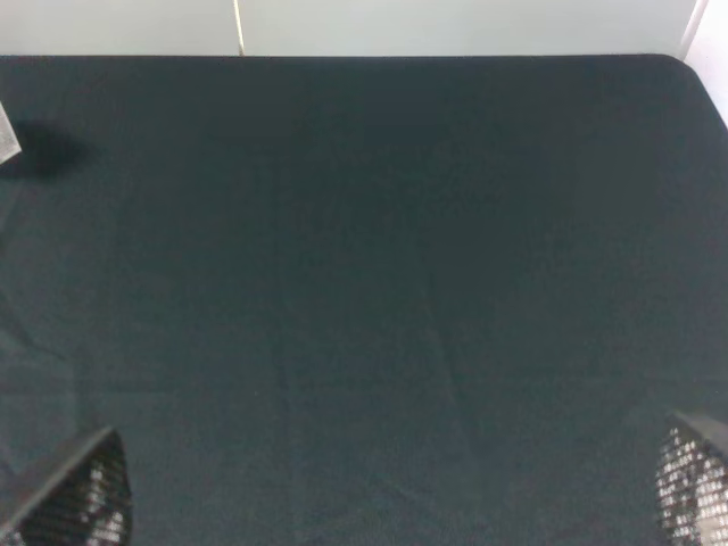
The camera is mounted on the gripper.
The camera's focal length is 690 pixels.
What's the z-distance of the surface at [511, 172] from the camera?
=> Roughly 561 mm.
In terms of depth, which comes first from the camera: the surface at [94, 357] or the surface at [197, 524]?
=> The surface at [197, 524].
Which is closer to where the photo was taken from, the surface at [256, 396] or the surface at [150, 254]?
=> The surface at [256, 396].
